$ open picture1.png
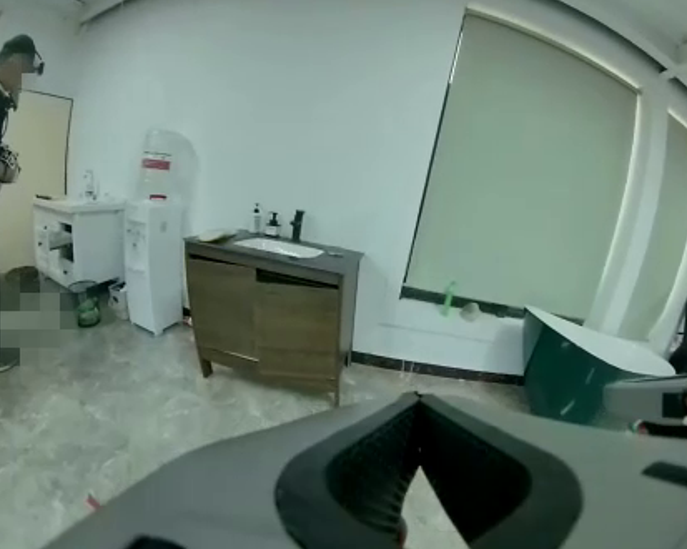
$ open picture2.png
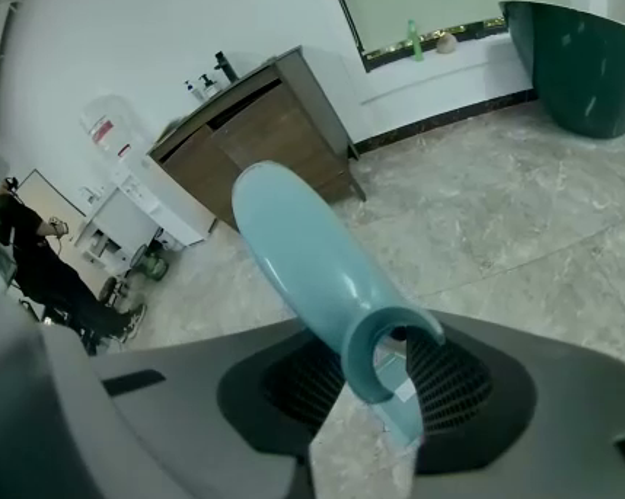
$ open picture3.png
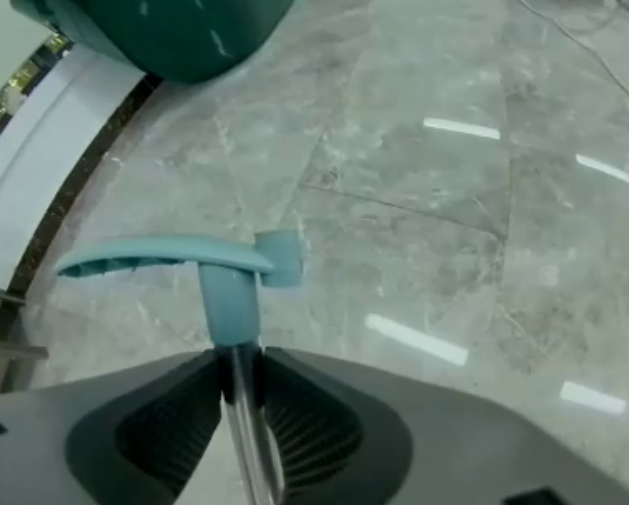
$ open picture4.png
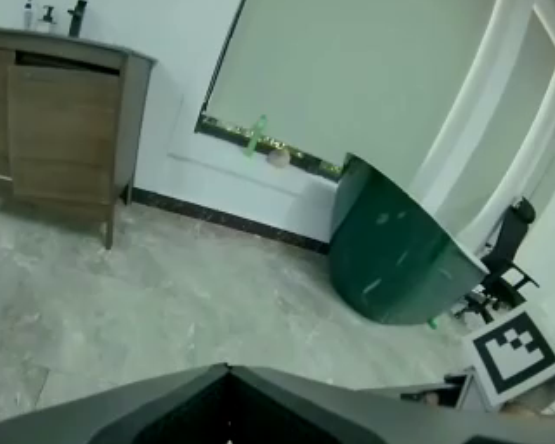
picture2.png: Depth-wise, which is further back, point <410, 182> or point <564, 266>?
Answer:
The more distant is point <410, 182>.
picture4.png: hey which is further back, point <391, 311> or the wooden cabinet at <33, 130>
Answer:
point <391, 311>
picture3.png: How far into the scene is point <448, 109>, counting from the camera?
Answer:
Close to 2ft.
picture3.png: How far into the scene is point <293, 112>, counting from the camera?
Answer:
Roughly 2ft.
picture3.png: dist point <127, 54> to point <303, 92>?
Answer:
Roughly 2ft in a straight line.
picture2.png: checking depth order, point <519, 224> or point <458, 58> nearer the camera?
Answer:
Point <519, 224> is the nearer one.
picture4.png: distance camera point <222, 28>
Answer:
Somewhere near 3ft.
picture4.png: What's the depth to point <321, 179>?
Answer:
Maybe 5ft.
